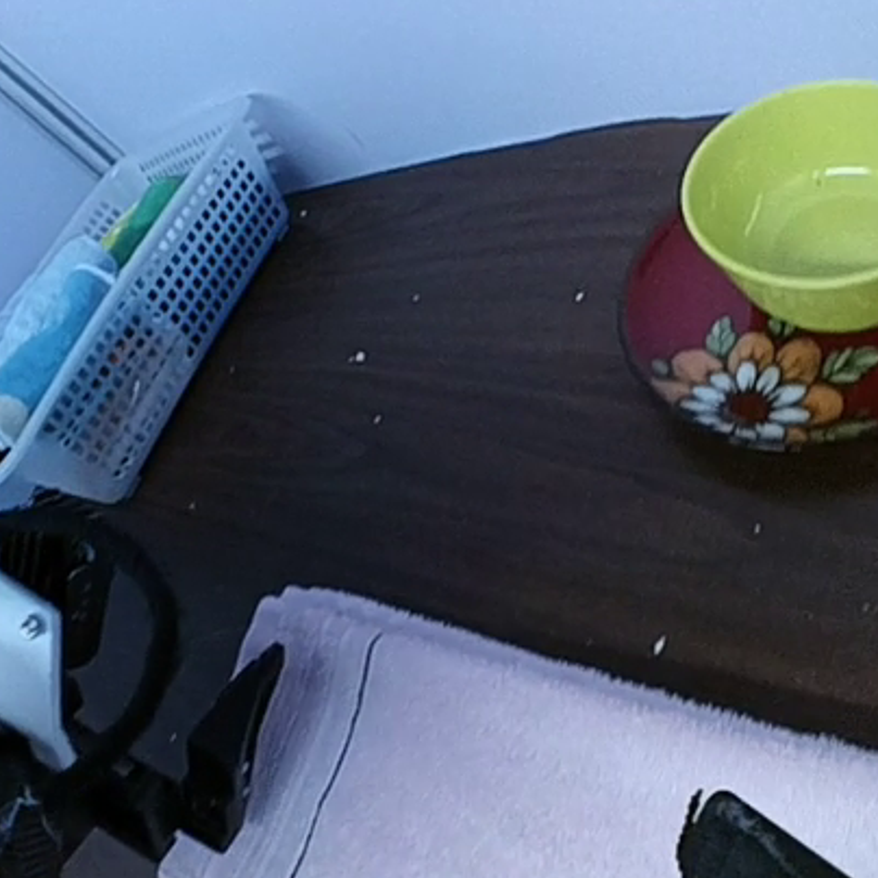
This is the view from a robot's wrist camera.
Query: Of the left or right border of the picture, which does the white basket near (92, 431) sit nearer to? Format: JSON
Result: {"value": "left"}
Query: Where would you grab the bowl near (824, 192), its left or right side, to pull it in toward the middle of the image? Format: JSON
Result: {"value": "left"}
